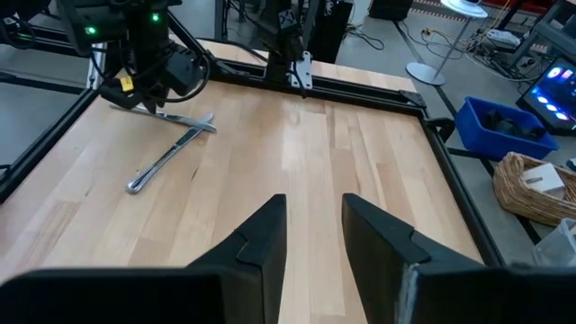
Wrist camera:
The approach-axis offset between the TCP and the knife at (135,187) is 30.1 centimeters.
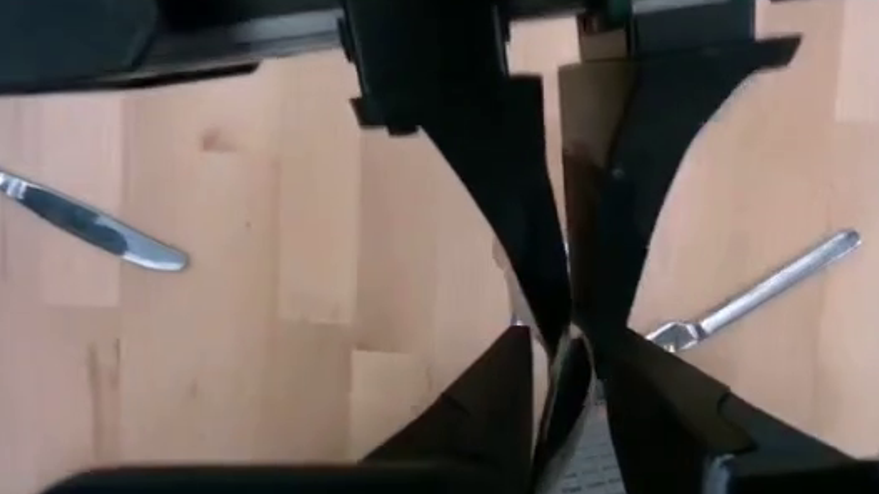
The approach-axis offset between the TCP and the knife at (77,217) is 21.0 centimeters.
